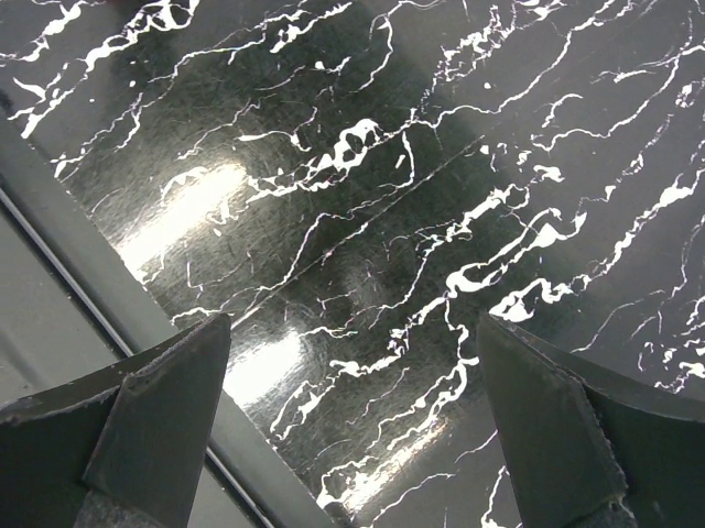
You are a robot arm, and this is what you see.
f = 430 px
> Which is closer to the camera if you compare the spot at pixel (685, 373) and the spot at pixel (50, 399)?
spot at pixel (50, 399)
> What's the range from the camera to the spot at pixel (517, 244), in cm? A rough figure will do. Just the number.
32
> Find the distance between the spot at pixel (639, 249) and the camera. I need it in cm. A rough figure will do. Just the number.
33
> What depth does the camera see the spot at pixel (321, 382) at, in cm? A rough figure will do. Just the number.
31
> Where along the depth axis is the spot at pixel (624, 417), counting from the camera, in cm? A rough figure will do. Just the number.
7
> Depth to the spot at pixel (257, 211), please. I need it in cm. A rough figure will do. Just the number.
31
